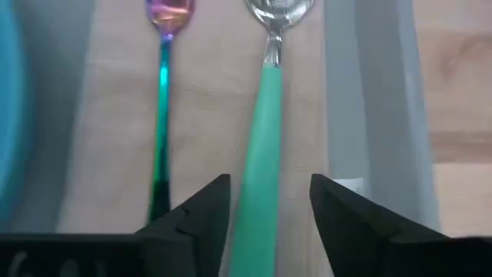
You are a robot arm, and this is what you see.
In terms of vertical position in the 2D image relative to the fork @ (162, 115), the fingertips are further down.
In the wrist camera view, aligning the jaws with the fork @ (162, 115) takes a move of 52 mm to the left and 24 mm up.
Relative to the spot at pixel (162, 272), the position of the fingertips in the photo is higher.
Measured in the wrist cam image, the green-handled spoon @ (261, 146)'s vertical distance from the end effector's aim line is 14 mm up.
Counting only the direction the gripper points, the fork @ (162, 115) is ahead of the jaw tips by 23 mm.
